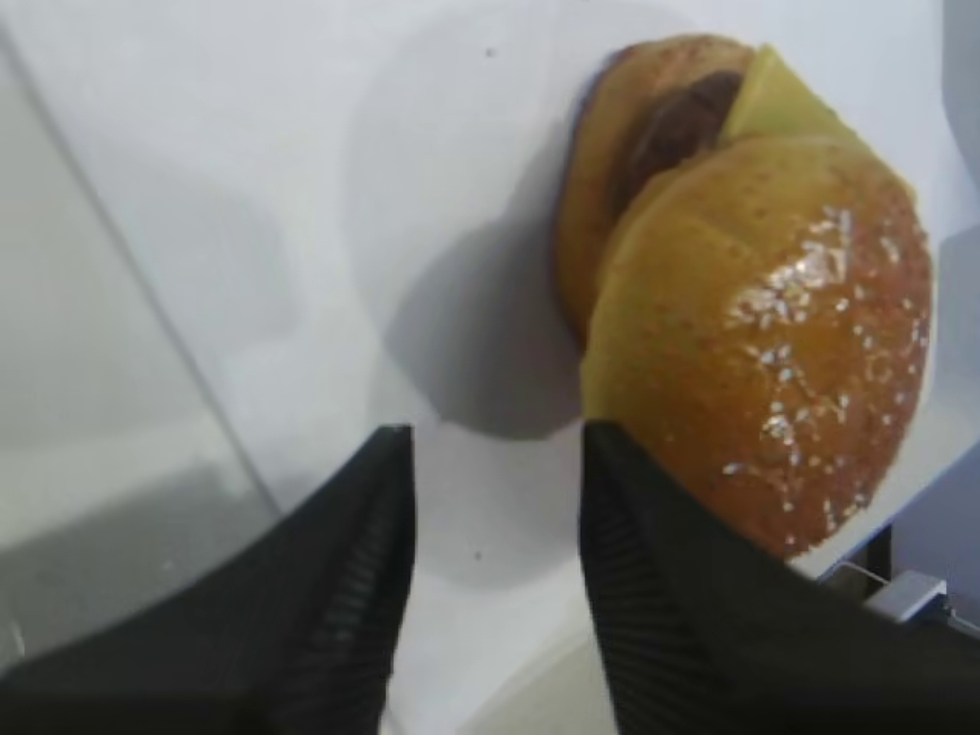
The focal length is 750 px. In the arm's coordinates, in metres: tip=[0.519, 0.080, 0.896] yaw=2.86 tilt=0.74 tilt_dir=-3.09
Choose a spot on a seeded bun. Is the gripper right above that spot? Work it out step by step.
Seeded bun: pixel (783, 322)
Going straight down, the gripper lands at: (359, 447)
Error right in the image ≈ 0.042 m
Error up in the image ≈ 0.028 m
Image right, in the arm's axes = (cos(yaw), sin(yaw)) = (cos(2.86), sin(2.86)) = (-0.961, 0.278)
Image up, in the arm's axes = (-sin(yaw), cos(yaw)) = (-0.278, -0.961)
Move = error right × image right + error up × image up = 0.042 × (-0.961, 0.278) + 0.028 × (-0.278, -0.961) = (-0.048, -0.015) m
Goal = tip + move = (0.519, 0.080) + (-0.048, -0.015) = (0.471, 0.065) m
Length of the move = √((-0.048)² + (-0.015)²) = 0.050 m
Lined up (within 0.02 m)? 0.050 ≥ 0.02, so no
